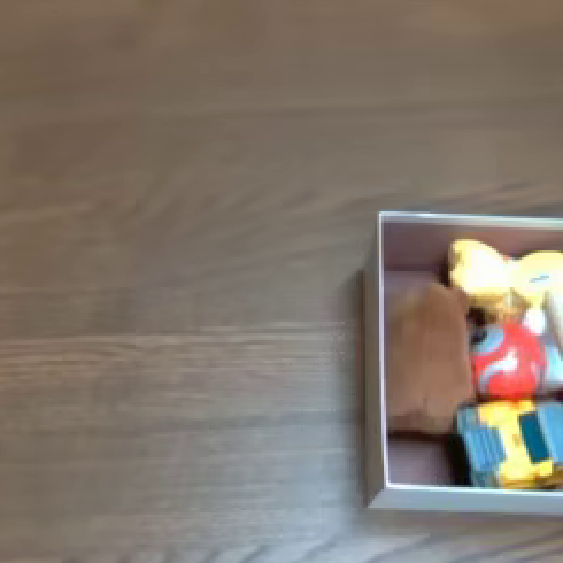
Figure out the length of the brown plush at pixel <428, 332>. In centimeters, please. -> Roughly 10.1 centimeters.
Could you estimate how far the brown plush at pixel <428, 332> is from the camera, in centimeters? -> Estimated at 49.6 centimeters.
Let me know whether the red ball at pixel <508, 364> exceeds 3 centimeters in width. -> Yes
